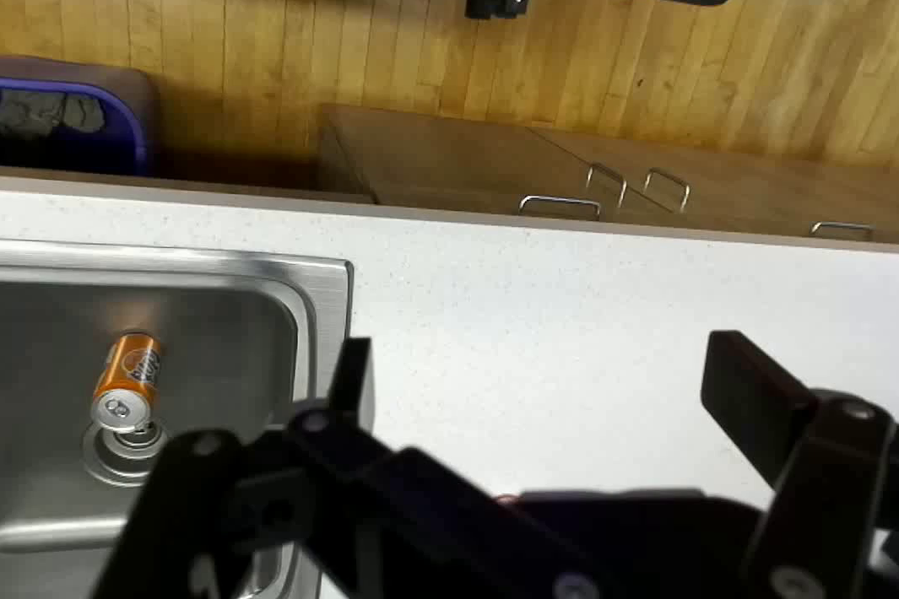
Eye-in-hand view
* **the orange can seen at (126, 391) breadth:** 5.6 centimeters
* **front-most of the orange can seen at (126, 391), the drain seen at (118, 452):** the orange can
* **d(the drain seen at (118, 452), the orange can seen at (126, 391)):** 23.0 centimeters
